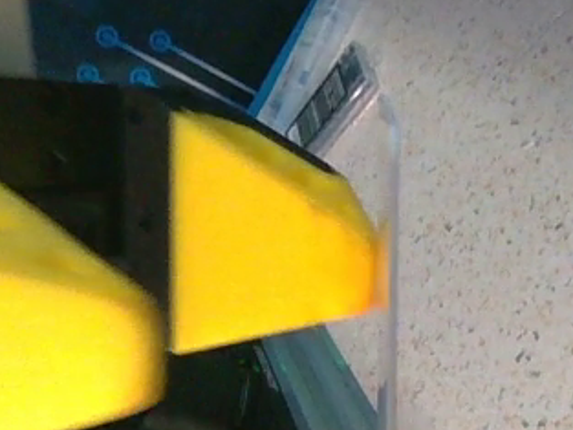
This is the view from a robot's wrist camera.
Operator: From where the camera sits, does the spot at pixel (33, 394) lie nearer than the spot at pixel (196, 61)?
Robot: Yes
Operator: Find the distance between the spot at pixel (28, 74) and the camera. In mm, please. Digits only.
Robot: 174
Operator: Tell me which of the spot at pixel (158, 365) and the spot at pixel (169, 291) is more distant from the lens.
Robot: spot at pixel (169, 291)
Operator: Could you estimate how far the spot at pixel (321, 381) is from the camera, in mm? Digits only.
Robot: 377
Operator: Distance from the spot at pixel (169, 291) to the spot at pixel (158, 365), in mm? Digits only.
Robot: 70
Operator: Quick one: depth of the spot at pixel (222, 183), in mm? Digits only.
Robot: 156
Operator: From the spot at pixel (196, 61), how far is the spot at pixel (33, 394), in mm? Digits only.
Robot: 599
